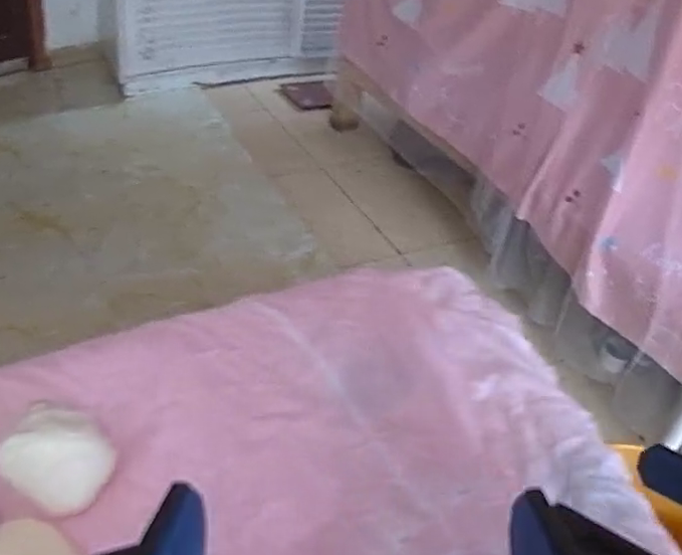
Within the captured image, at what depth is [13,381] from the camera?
30.2 centimetres

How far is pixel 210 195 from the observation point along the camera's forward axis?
6.038 ft

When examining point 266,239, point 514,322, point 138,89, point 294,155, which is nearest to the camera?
point 514,322

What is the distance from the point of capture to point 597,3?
4.119 ft

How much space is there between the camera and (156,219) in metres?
1.721

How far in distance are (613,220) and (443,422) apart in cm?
110.2

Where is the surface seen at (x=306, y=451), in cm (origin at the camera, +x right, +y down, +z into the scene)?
(-1.6, 8.2, 28.6)

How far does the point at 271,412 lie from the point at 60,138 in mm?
2106

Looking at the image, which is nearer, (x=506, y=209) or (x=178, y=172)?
(x=506, y=209)

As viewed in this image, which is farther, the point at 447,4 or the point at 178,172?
the point at 178,172

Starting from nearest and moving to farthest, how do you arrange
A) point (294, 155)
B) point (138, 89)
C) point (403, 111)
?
point (403, 111)
point (294, 155)
point (138, 89)

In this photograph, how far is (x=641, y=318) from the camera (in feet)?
3.948

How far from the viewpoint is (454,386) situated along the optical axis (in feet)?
1.068

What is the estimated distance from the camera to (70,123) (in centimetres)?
216.5

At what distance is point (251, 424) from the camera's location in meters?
0.295

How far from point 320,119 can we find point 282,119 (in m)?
0.144

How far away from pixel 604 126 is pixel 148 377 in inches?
49.05

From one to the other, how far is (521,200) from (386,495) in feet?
4.246

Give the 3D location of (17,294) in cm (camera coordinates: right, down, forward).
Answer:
(-82.5, 2.2, 143.2)

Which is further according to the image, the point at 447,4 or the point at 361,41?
the point at 361,41

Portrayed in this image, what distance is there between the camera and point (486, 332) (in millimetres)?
373

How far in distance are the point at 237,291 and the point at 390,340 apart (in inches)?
47.65

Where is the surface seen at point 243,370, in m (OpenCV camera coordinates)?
(-0.051, 0.048, 0.320)
